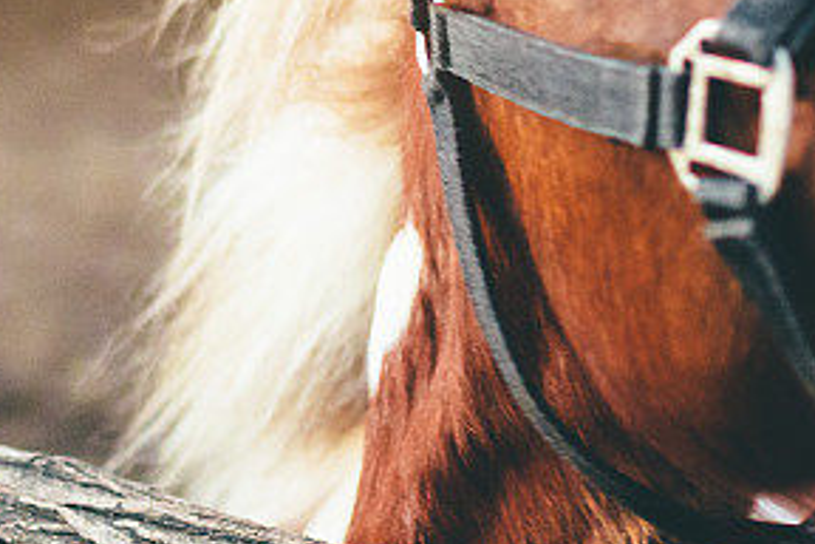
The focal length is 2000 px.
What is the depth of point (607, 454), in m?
0.766
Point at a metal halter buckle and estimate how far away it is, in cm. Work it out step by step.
Location: (700, 111)
Edges: (703, 21), (762, 199)
Size in the image = √((762 - 703)² + (199 - 21)²) = 188 px
Real size ≈ 6.0 cm
Depth = focal length × real size / size in the image = 2000 × 6.0 / 188 = 63.8 cm
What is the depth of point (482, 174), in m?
0.788
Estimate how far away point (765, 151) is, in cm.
63.2
